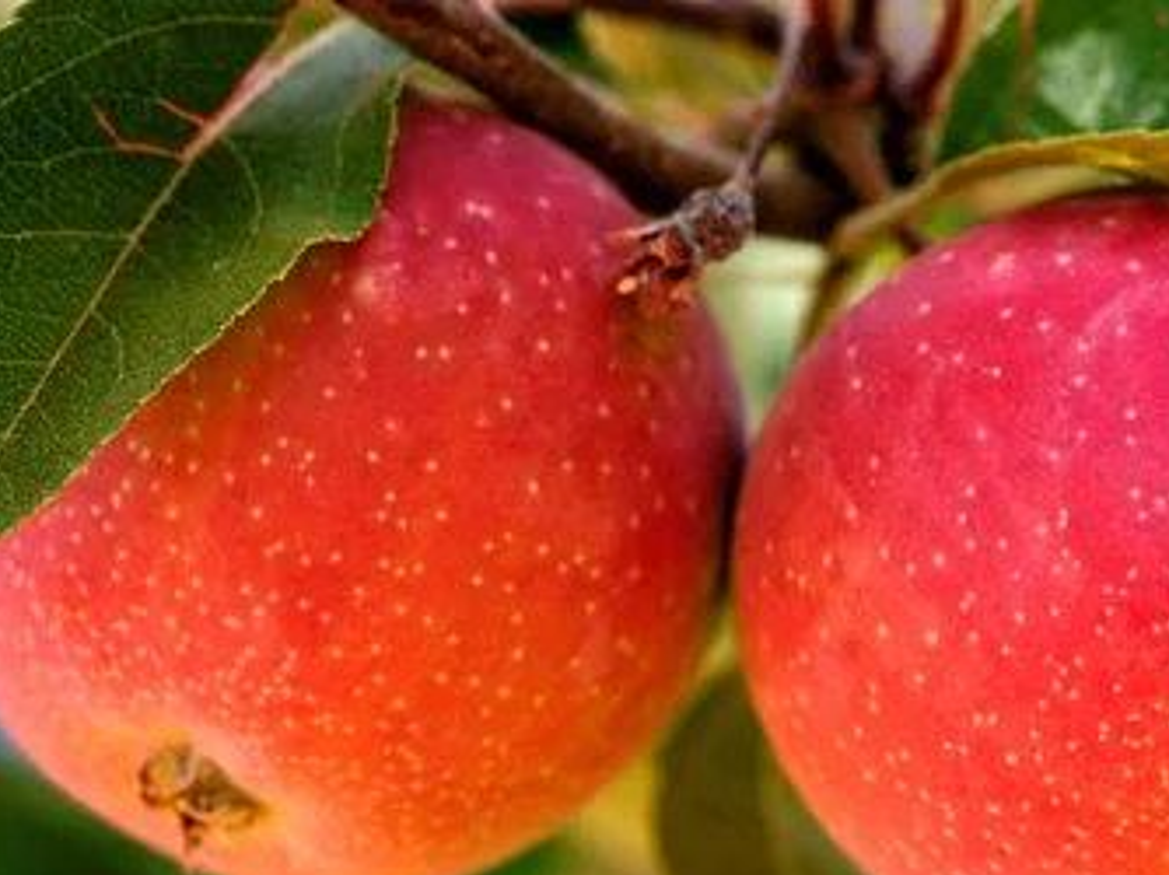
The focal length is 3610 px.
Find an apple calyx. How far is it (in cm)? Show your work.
Location: (197, 796)
Endpoints: (145, 761), (250, 827)
Size in the image = sqrt((250 - 145)^2 + (827 - 761)^2) = 124 px
Real size: about 1.0 cm
Distance from the camera = focal length * real size / size in the image = 3610 * 1.0 / 124 = 29.1 cm
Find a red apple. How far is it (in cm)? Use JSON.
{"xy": [1149, 586], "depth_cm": 27.7}
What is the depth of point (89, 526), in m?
0.288
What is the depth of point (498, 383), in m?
0.288
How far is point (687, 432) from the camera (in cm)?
30.3
